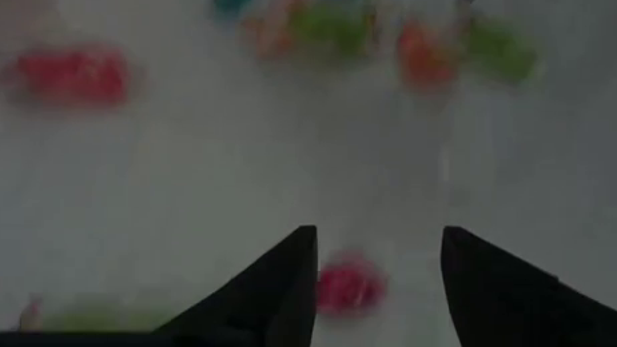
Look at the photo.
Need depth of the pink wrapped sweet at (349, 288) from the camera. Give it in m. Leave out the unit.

0.166

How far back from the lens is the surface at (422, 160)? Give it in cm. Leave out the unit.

20.3

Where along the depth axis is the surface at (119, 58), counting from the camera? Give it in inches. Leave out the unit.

8.5

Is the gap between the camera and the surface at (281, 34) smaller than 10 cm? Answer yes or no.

no

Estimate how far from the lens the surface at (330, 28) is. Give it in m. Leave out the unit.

0.236

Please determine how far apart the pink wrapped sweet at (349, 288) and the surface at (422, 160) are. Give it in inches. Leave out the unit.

2.9

